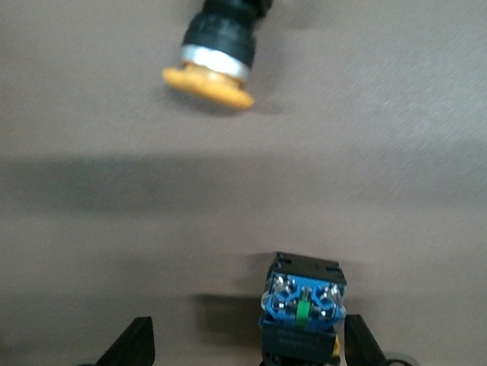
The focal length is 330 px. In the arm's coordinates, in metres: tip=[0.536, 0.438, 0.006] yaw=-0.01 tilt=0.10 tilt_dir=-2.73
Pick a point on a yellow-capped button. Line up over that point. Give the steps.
Yellow-capped button: at (301, 325)
Spot straight below the gripper: (251, 314)
Gap right in the picture ≈ 0.026 m
Gap up in the picture ≈ 0.009 m, after correcting for the viewing angle (in raw pixels, the point is below the landing spot)
Picture right, in the arm's axes = (cos(yaw), sin(yaw)) = (cos(-0.01), sin(-0.01)) = (1.000, -0.010)
Picture up, in the arm's axes = (-sin(yaw), cos(yaw)) = (0.010, 1.000)
Move = gap right × picture right + gap up × picture up = 0.026 × (1.000, -0.010) + 0.009 × (0.010, 1.000) = (0.026, 0.009) m
Goal = tip + move = (0.536, 0.438) + (0.026, 0.009) = (0.562, 0.447) m
Length of the move = √(0.026² + 0.009²) = 0.028 m
Lined up before the move (within 0.02 m)? 0.028 ≥ 0.02, so no
